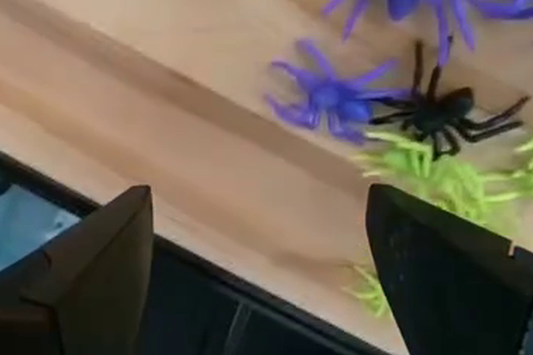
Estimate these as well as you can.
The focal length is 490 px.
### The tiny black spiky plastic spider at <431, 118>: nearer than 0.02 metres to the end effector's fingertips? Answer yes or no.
no

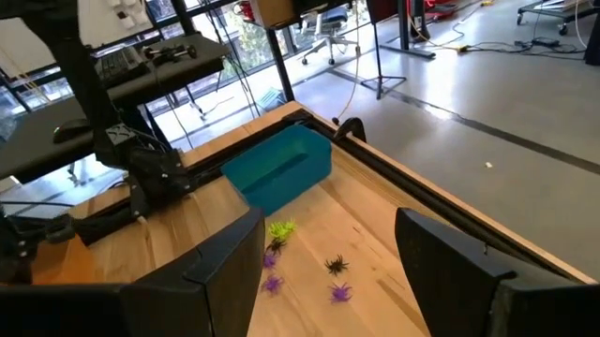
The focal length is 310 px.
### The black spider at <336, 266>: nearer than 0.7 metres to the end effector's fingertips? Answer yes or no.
yes

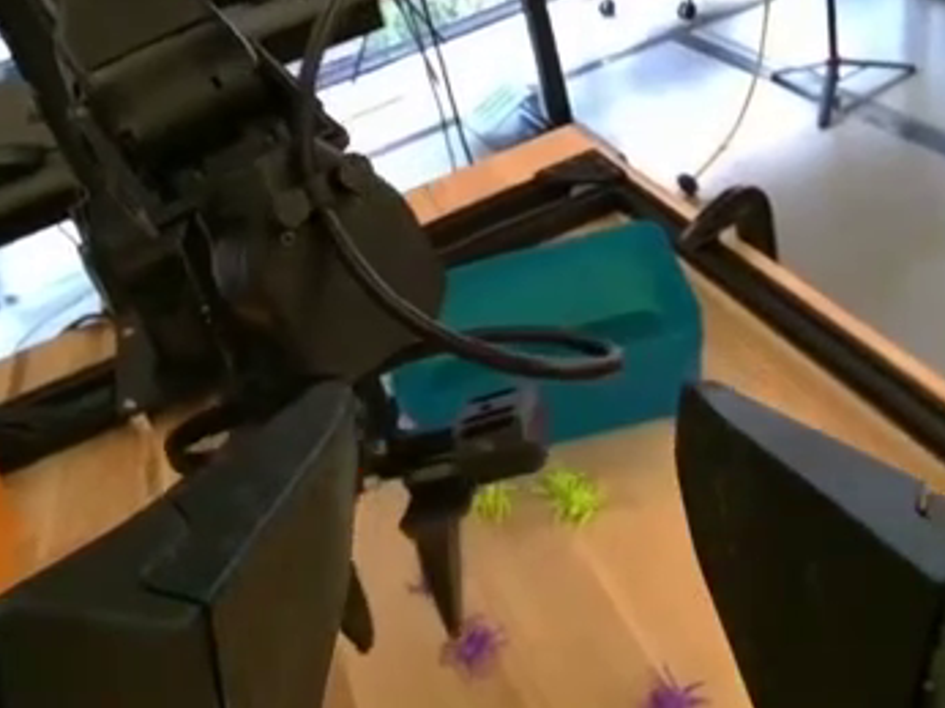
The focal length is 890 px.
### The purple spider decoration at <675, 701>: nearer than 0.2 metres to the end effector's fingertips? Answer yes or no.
no

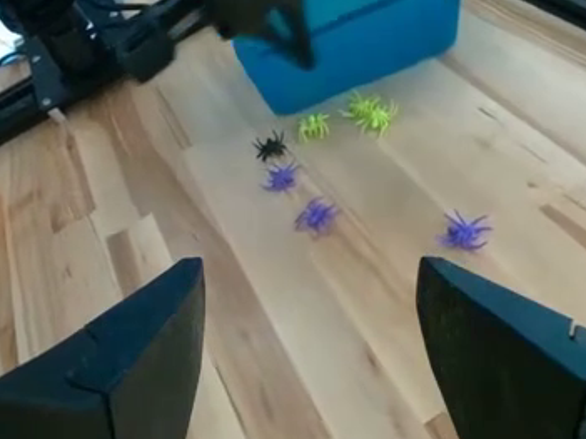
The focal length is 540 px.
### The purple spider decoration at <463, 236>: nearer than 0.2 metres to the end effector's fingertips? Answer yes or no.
no

